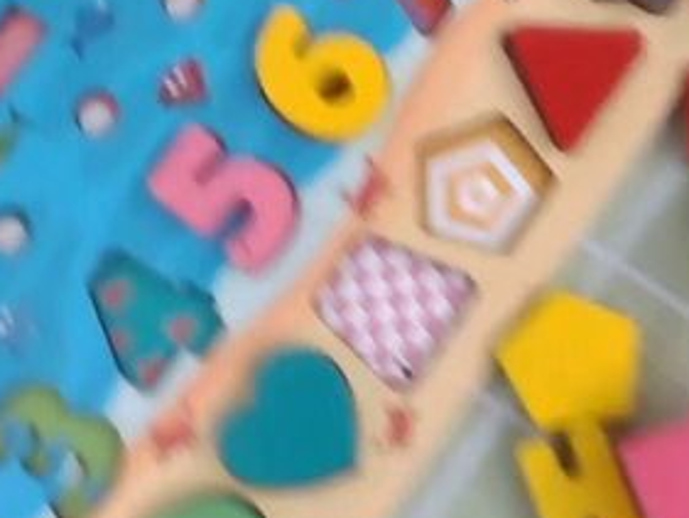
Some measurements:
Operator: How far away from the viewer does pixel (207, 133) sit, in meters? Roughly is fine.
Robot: 0.40 m
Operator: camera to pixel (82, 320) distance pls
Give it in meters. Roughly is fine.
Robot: 0.40 m
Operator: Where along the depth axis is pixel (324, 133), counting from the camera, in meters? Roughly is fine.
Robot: 0.40 m
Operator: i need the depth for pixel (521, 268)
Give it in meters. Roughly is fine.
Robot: 0.39 m
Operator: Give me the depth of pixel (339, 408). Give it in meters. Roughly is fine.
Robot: 0.38 m
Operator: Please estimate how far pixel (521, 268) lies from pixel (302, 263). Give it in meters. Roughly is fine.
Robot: 0.06 m
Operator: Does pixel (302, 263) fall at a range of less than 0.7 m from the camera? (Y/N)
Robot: Y
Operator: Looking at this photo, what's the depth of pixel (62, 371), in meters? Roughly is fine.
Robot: 0.40 m
